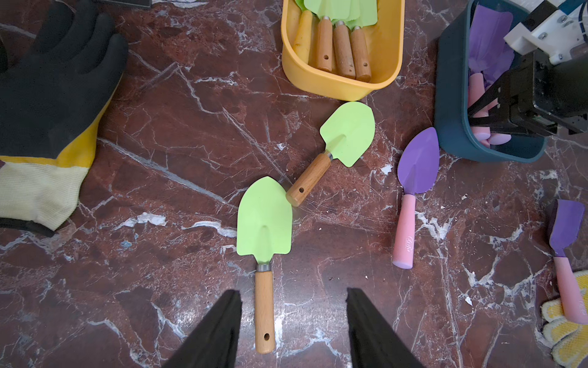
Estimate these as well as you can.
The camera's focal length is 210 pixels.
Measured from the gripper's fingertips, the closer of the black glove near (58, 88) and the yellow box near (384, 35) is the black glove.
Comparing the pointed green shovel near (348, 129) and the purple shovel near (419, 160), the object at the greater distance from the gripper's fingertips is the purple shovel.
